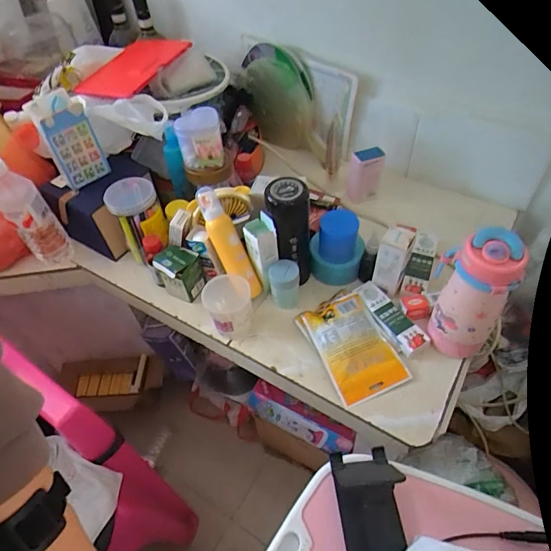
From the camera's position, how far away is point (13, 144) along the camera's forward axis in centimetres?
75.9

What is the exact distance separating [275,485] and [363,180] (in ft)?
2.60

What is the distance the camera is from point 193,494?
108.2 centimetres

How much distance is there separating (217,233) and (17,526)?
465 millimetres

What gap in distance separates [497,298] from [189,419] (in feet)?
3.07

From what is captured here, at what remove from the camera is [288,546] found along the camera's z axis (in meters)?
0.45

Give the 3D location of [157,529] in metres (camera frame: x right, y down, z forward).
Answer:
(-0.241, 0.519, 0.833)

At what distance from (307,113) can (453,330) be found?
0.56 metres

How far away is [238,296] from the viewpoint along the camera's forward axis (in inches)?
26.44

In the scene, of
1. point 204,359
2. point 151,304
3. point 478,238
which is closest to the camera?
point 478,238

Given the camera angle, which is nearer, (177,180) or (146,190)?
(146,190)

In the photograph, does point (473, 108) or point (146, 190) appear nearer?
point (146, 190)

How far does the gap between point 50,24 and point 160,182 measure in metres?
0.46

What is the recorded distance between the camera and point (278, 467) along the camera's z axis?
1078 mm

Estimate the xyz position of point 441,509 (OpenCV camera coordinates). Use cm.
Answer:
(18.5, 26.1, 45.4)

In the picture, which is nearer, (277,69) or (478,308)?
(478,308)

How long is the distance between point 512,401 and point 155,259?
724mm

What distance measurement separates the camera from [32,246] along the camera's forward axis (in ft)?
2.51

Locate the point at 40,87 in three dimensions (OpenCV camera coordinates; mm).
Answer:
(-462, -369, 801)

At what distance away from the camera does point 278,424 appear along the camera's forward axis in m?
0.92

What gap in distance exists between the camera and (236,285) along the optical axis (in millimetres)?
666

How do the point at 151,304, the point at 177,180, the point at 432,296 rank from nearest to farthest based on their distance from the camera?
the point at 432,296
the point at 151,304
the point at 177,180

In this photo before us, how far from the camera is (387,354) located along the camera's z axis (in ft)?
2.05
